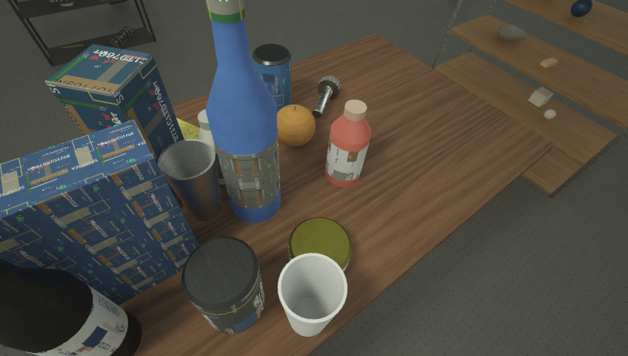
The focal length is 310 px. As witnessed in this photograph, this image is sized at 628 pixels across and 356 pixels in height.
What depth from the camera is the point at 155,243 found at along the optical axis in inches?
13.41

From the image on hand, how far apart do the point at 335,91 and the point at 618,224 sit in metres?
1.393

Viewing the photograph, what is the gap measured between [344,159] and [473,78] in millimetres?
1325

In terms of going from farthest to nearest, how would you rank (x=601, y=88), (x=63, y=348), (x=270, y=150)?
(x=601, y=88) → (x=270, y=150) → (x=63, y=348)

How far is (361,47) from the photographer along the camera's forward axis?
2.615ft

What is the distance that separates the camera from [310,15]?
2243mm

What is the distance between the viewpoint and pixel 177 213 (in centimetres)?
32.9

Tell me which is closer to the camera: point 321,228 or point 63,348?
point 63,348

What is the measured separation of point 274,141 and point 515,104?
1.411 metres

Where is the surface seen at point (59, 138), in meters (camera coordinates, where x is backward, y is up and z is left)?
(-1.367, 0.175, 1.125)

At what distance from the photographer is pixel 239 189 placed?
397mm

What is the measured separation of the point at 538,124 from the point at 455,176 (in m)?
1.047

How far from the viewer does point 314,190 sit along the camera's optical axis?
1.656ft

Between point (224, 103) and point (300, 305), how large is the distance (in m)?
0.258

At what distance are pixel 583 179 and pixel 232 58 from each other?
1713 mm

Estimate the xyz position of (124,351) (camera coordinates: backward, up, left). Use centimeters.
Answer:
(-33.0, -18.5, 20.3)

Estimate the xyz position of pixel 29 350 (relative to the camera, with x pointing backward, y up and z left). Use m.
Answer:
(-0.239, -0.133, 0.220)

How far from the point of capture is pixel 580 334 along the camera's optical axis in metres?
0.982

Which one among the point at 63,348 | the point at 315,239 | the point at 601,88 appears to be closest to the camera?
the point at 63,348

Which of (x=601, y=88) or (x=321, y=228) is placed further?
(x=601, y=88)

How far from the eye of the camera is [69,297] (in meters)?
0.246

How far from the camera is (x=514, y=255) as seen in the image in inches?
44.93
